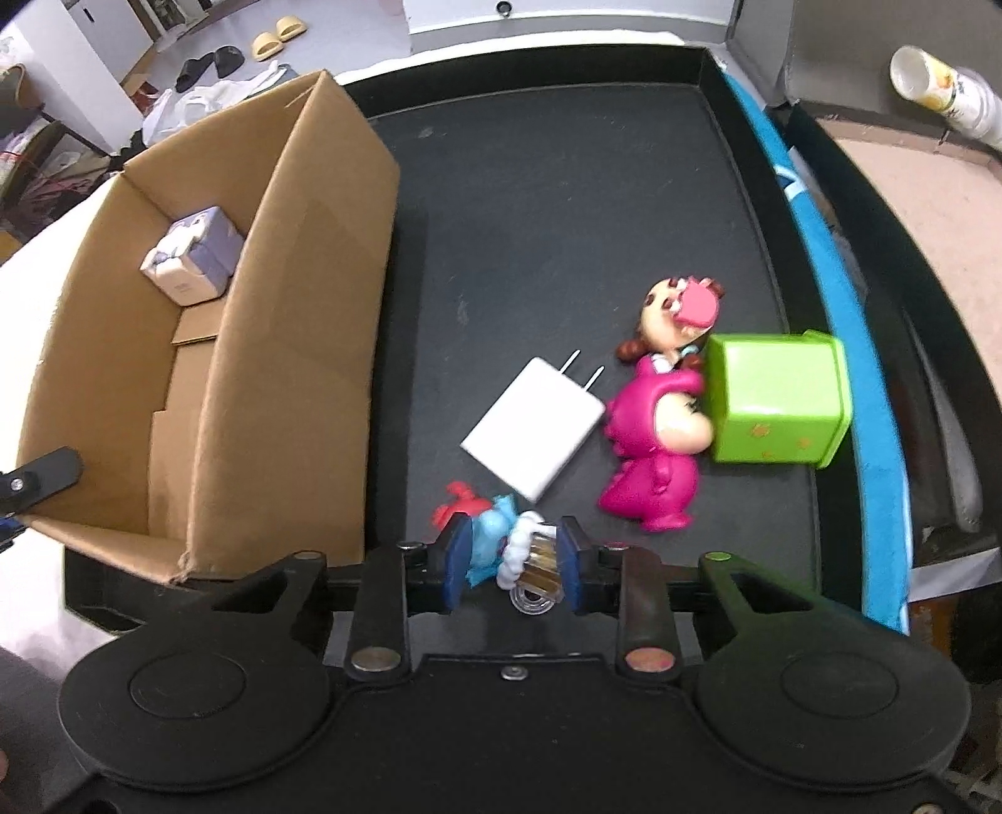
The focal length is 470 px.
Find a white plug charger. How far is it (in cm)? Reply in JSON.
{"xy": [533, 432], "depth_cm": 18.0}
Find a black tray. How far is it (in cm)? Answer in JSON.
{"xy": [564, 188], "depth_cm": 23.4}
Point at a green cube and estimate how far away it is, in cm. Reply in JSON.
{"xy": [777, 401], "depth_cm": 14.7}
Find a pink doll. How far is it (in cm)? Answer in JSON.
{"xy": [650, 438], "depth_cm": 16.5}
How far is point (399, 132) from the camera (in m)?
0.264
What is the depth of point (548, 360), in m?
0.209
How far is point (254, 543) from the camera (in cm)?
11.5
